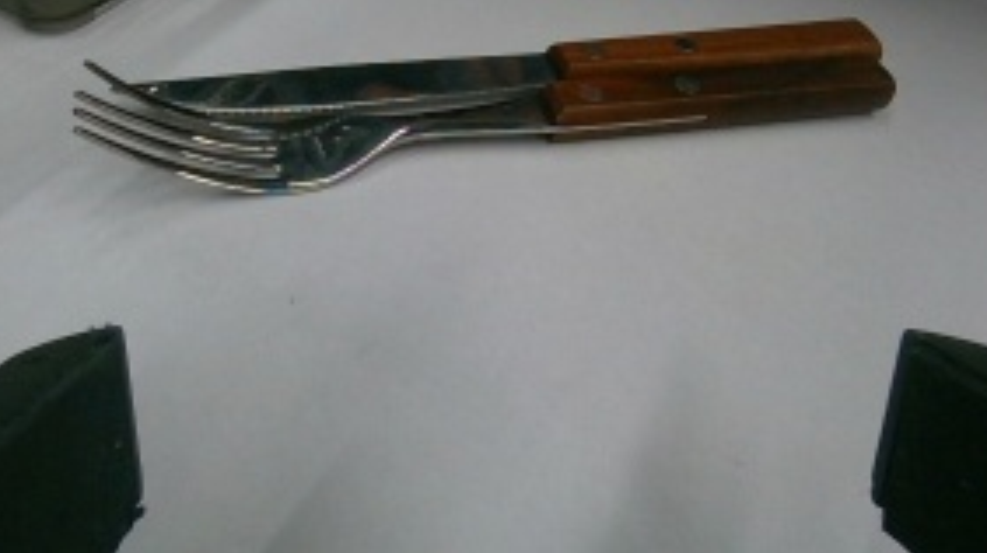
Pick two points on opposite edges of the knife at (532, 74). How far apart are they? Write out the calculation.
True size ~ 18.5 cm
Endpoints: (171, 103), (879, 47)
Size in pixels = sqrt((879 - 171)**2 + (103 - 47)**2) = 710 px
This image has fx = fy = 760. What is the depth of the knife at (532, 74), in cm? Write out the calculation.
Distance from the camera = focal length * true size / size in pixels = 760 * 18.5 / 710 = 19.8 cm
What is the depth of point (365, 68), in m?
0.188
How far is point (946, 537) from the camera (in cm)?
7.4
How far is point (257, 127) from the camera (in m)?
0.175
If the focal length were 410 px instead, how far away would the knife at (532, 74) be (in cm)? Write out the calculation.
Distance from the camera = focal length * true size / size in pixels = 410 * 18.5 / 710 = 10.7 cm
